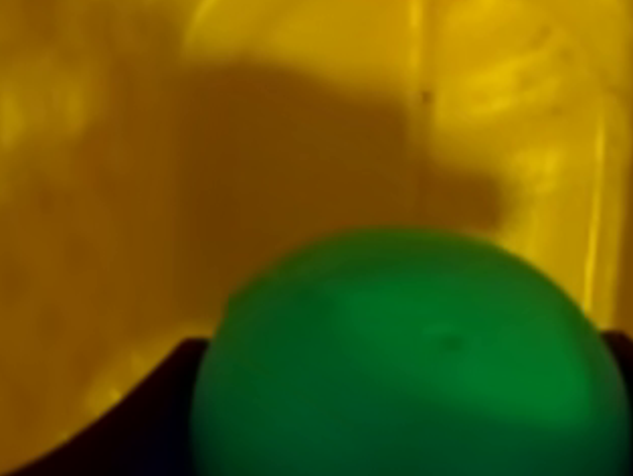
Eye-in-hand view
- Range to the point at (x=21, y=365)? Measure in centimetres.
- 14.4 centimetres.
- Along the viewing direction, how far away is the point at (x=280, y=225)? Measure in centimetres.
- 19.4 centimetres.
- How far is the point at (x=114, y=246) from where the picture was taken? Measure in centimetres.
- 17.5 centimetres.
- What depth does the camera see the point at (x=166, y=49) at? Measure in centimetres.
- 17.5 centimetres.
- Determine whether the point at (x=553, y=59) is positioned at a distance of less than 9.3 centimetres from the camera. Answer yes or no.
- No.
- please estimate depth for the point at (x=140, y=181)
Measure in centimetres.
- 17.9 centimetres.
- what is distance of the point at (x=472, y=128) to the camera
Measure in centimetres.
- 18.9 centimetres.
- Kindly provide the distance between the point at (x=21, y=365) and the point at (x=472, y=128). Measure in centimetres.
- 11.8 centimetres.
